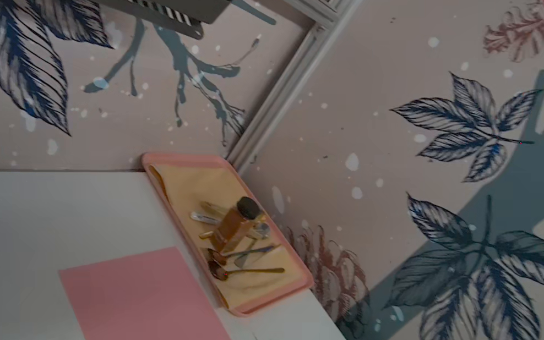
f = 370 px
Tell me the distance from the viewpoint to pixel [253, 283].
(a) 349 mm
(b) 686 mm
b
Checking: how far is pixel [531, 29] from pixel [422, 190]?
(a) 517 mm
(b) 285 mm
b
How far apart, point to point, are pixel [227, 53] and pixel [323, 229]?
(a) 189 mm
(b) 883 mm
(c) 409 mm
c
